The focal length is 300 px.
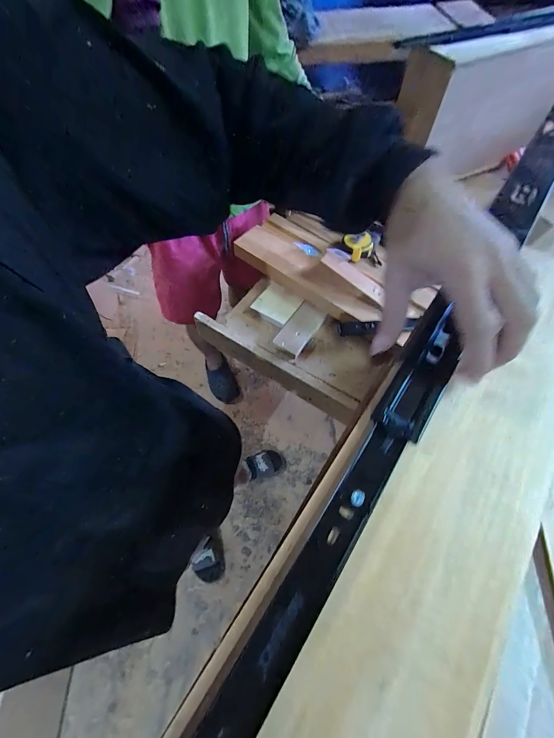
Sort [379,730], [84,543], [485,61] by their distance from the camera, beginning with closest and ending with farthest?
[379,730]
[84,543]
[485,61]

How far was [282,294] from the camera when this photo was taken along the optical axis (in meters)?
0.614

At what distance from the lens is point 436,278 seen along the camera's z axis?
20.7cm

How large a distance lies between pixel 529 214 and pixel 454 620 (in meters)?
0.353

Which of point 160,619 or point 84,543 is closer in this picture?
point 84,543

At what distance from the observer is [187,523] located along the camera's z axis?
0.391m

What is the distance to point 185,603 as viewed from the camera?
99.0 centimetres

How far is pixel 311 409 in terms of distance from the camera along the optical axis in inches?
50.15

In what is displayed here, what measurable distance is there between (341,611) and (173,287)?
81.6 cm

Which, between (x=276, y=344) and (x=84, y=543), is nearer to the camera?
(x=84, y=543)

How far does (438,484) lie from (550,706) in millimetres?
337

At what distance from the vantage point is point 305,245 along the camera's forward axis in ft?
1.999

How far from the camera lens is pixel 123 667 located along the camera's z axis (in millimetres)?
881

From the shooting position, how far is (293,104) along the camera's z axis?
23.8cm

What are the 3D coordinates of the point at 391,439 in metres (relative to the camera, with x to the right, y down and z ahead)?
(0.079, 0.048, 0.204)

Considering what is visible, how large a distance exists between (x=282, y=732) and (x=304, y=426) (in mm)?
1156

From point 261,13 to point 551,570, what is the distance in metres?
1.075

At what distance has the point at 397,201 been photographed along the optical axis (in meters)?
0.229

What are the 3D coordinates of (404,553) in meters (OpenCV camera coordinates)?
(0.074, 0.108, 0.174)

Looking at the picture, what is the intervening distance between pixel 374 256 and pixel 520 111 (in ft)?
2.419

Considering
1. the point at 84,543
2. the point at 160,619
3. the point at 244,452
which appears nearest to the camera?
the point at 84,543

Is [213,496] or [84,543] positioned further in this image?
[213,496]

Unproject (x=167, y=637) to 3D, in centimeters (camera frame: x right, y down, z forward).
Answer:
(-34.5, 84.8, 93.8)
